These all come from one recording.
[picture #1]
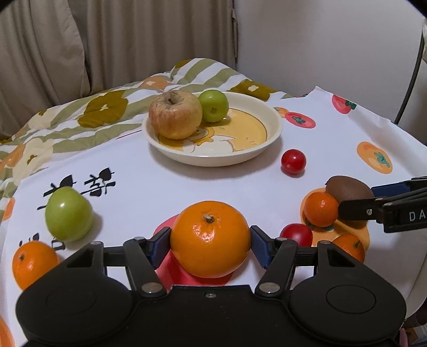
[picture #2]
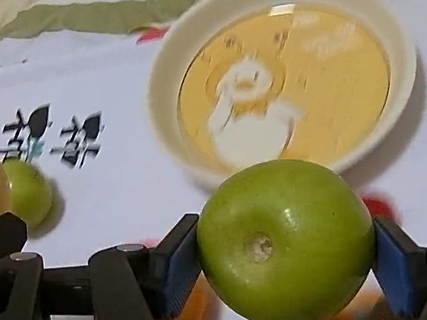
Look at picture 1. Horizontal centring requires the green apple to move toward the right.
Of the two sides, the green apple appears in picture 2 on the right.
